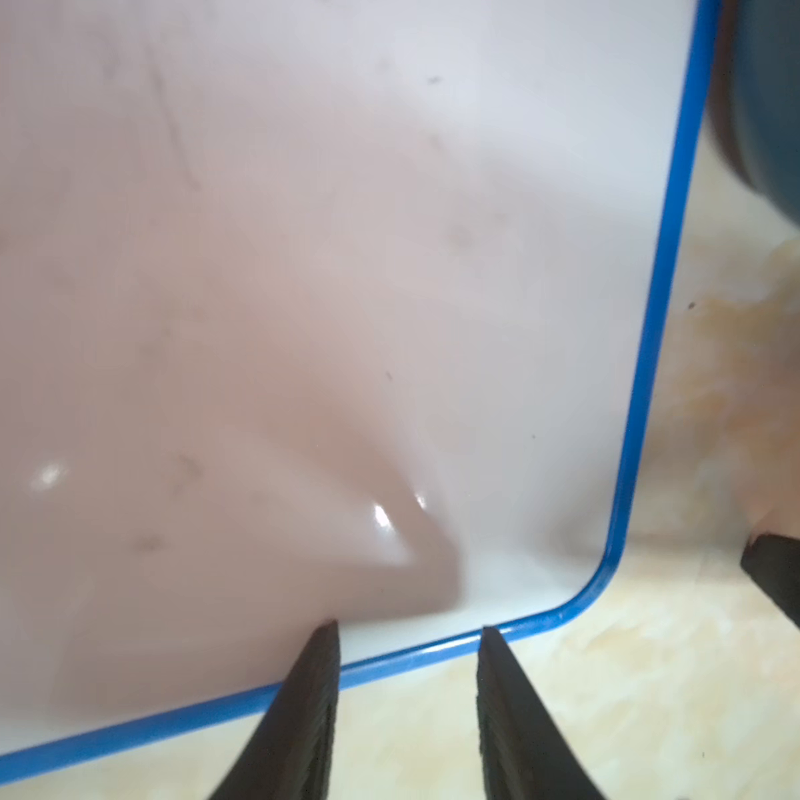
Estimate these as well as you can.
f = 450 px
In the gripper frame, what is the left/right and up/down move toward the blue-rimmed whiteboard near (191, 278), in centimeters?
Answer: left: 3.5, up: 7.1
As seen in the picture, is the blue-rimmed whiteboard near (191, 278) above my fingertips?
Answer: yes
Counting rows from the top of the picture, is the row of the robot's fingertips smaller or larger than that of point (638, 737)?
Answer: smaller
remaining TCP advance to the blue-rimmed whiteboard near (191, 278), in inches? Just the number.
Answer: 0.4
